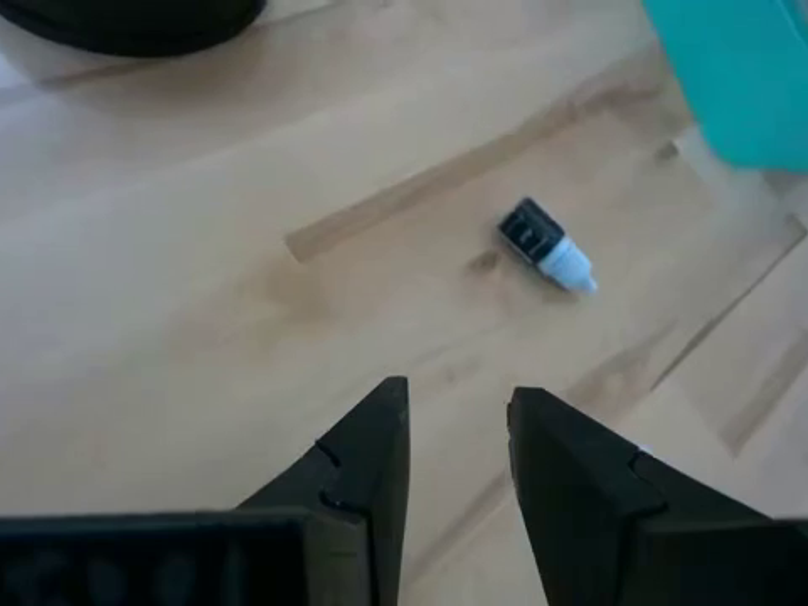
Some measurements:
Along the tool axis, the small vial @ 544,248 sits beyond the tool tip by 122 millimetres.
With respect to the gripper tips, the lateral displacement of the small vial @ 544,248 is 42 millimetres to the right.
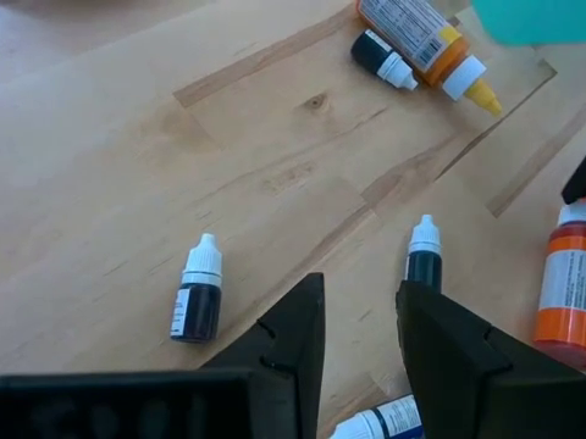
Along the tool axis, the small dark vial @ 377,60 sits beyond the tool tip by 177 millimetres.
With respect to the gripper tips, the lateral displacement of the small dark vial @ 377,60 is 20 millimetres to the right.
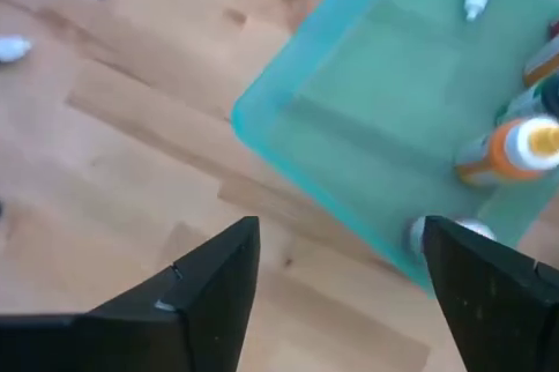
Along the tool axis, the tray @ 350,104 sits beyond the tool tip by 204 millimetres.
